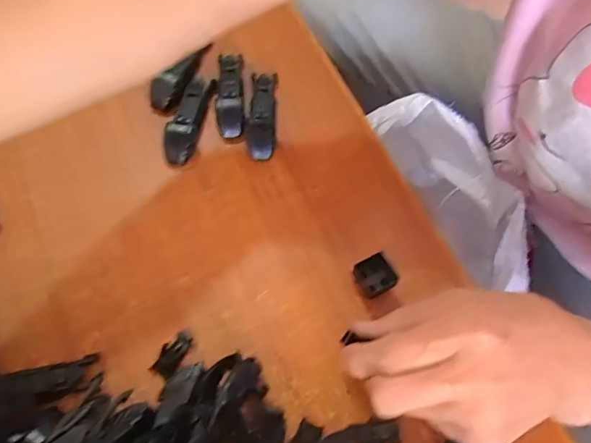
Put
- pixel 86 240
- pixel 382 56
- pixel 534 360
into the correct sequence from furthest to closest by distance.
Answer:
pixel 382 56
pixel 86 240
pixel 534 360

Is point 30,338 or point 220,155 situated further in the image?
point 220,155

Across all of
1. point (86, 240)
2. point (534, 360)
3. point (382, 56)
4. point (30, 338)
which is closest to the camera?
point (534, 360)

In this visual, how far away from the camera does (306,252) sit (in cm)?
30.2

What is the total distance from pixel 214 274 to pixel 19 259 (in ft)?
0.394

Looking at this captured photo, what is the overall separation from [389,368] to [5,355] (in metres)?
0.204

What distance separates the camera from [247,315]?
0.289m

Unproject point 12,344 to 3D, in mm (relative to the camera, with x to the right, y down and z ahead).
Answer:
(-156, 68, 278)

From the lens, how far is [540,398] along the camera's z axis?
233 mm

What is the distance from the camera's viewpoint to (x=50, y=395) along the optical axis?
0.866 ft

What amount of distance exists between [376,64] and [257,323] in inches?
12.11

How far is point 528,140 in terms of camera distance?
350 mm

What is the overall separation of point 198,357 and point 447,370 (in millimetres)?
132

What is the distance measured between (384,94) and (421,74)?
4.3 centimetres

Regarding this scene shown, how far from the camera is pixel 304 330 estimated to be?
11.34 inches

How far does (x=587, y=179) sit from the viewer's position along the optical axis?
1.037ft

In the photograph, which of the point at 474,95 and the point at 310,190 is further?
the point at 474,95

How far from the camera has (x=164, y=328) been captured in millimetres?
281

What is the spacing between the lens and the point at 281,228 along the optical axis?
31.1cm

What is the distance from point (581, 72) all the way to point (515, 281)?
160 mm

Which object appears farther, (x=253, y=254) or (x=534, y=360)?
(x=253, y=254)

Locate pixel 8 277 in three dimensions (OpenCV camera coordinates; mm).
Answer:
(-171, 33, 300)

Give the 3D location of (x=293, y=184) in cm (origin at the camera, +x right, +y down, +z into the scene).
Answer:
(-0.1, -2.4, 32.8)
